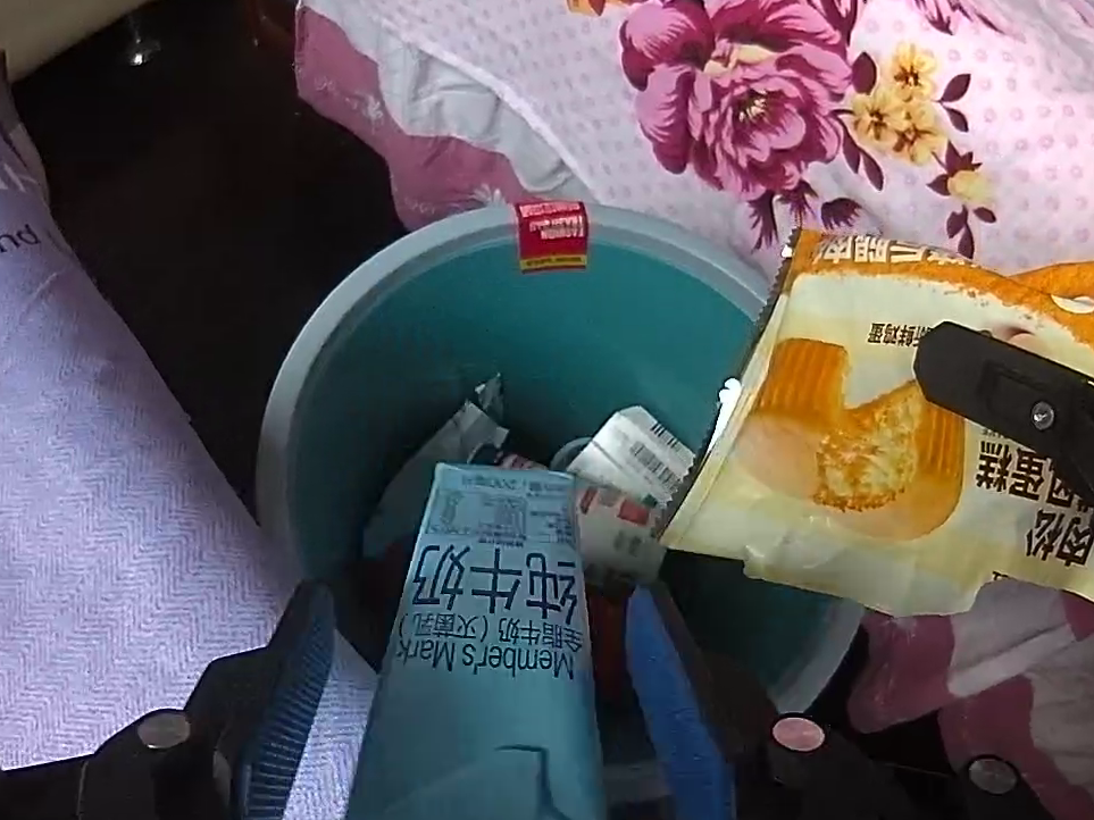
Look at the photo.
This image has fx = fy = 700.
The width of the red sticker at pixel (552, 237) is 3.2 centimetres.
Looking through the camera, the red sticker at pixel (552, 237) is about 29.2 centimetres away.
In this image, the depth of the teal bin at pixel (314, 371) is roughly 25.1 centimetres.
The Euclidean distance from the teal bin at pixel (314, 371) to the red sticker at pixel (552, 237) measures 11.8 centimetres.
